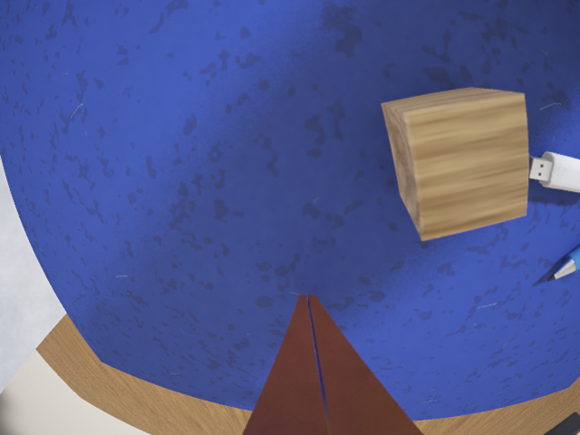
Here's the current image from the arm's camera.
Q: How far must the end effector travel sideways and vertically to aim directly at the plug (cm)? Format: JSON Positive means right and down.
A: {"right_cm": 9.8, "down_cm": -6.9}
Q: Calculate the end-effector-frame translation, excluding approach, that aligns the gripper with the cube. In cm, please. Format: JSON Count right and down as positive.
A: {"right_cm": 3.3, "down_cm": -6.9}
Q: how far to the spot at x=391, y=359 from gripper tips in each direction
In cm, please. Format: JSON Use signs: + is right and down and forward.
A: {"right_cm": 5.6, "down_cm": 5.3, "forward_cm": 0.6}
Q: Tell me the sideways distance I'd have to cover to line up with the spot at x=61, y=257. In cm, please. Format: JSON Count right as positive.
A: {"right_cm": -18.9}
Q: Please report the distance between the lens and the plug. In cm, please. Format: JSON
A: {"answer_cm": 7.3}
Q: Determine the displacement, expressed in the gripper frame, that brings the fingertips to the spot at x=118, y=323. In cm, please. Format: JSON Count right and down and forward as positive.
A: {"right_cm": -14.9, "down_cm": 6.2, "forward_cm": 4.8}
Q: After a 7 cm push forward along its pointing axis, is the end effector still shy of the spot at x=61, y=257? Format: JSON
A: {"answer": false}
